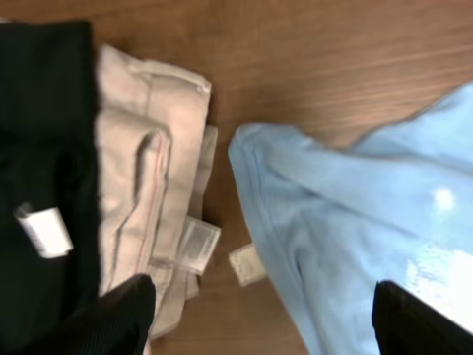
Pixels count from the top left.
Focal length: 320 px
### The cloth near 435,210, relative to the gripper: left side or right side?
Right

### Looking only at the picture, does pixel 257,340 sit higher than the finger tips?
No

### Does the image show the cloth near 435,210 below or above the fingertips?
Above

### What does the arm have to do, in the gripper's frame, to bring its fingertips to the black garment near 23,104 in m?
0.140 m left / 0.030 m up / 0.112 m forward

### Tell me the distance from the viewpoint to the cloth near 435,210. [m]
0.231 m

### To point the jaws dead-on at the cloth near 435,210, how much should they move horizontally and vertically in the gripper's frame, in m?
0.123 m right / 0.051 m down

